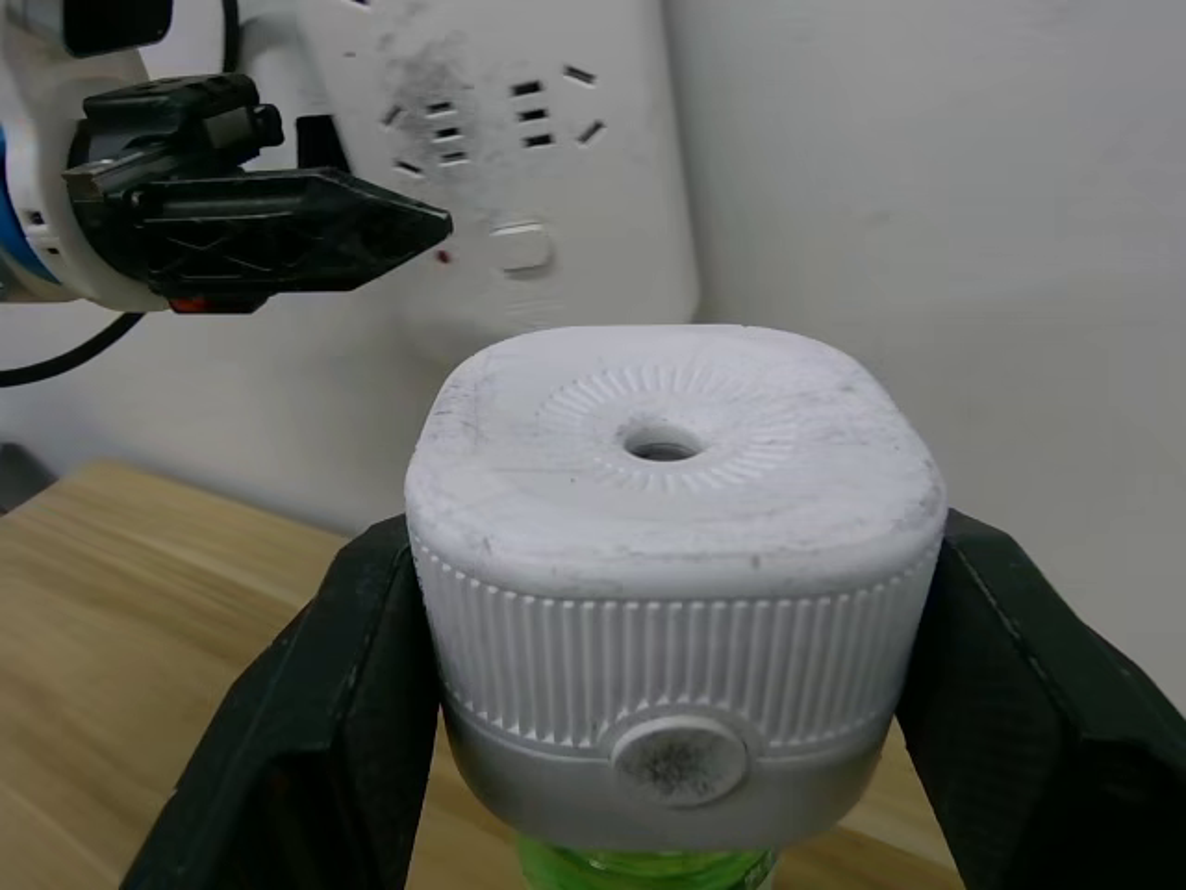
Question: I'd like to know the width of the small white cap seen at 677,527. Report lengths in centimeters. Digits only.
Answer: 4.9

Question: What's the camera's distance to the small white cap seen at 677,527 in centimeters? Digits only.
Answer: 6.4

